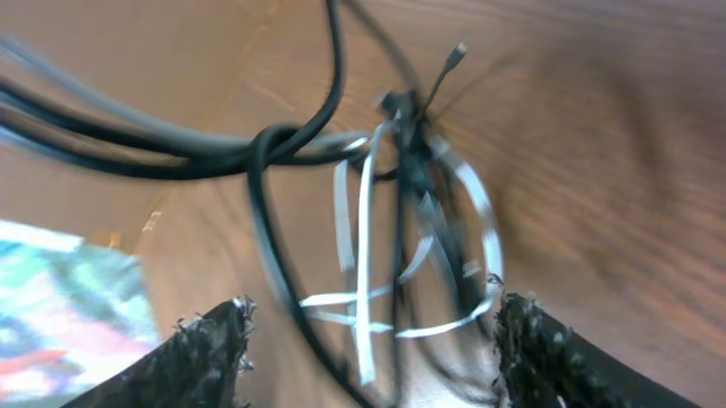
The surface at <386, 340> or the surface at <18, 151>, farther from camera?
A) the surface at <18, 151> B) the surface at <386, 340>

A

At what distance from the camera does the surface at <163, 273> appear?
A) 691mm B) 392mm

A

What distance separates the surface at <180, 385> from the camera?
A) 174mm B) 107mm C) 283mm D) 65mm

D

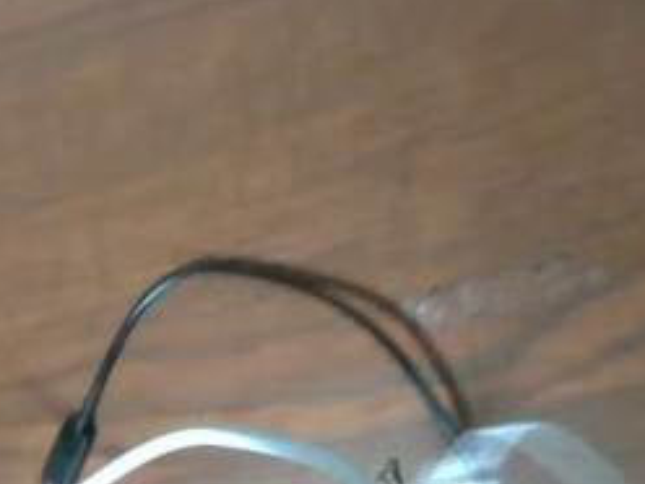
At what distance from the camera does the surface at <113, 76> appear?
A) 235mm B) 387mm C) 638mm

B

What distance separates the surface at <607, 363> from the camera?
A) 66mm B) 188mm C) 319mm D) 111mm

C

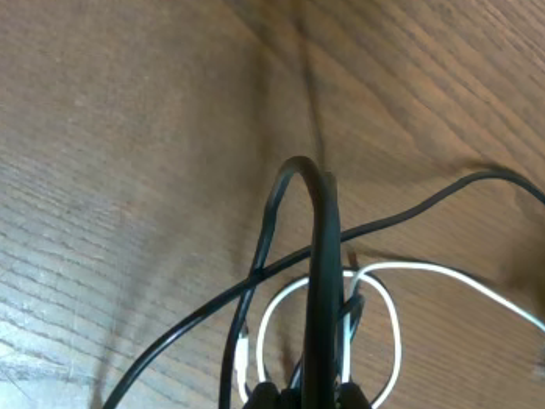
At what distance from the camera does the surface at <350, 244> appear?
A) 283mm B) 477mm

A

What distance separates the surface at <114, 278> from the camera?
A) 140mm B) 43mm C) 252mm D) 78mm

C

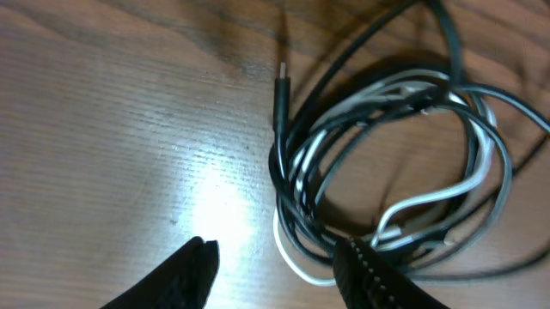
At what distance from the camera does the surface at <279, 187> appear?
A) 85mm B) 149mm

B

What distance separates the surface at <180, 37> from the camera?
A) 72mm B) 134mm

B

